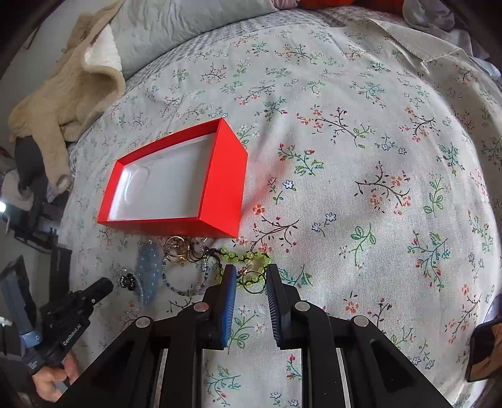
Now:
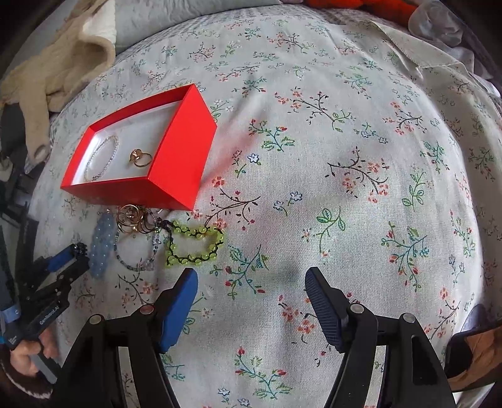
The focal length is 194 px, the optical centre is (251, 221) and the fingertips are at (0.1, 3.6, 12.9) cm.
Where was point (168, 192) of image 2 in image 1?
[216, 226]
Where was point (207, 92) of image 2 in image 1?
[230, 118]
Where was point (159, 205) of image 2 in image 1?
[204, 235]
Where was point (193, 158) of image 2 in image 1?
[232, 189]
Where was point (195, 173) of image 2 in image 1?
[236, 203]
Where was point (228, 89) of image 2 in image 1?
[250, 113]
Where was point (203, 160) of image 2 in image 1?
[241, 189]
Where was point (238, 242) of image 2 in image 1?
[284, 263]
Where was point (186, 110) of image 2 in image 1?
[221, 145]
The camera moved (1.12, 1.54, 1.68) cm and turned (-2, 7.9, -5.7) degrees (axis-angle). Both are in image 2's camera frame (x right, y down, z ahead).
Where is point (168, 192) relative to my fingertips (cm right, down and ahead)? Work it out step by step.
Match in image 1: (216, 226)
Lens distortion: too large to triangulate
Depth ~ 12.1 cm
Right of the camera ~ -5.6 cm
Down from the camera ~ -1.9 cm
Offset = (right, down, depth) - fingertips = (-5.6, -1.9, 12.1) - (0.1, 3.6, 12.9) = (-5.7, -5.5, -0.8) cm
If I closed now, would that point be between the fingertips? no
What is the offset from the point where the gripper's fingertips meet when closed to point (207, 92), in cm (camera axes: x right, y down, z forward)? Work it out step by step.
Match in image 1: (230, 118)
Lens distortion: too large to triangulate
Depth ~ 19.8 cm
Right of the camera ~ -5.5 cm
Down from the camera ~ -16.0 cm
Offset = (right, down, depth) - fingertips = (-5.5, -16.0, 19.8) - (0.1, 3.6, 12.9) = (-5.6, -19.6, 6.9) cm
If I closed now, would that point be between the fingertips? no
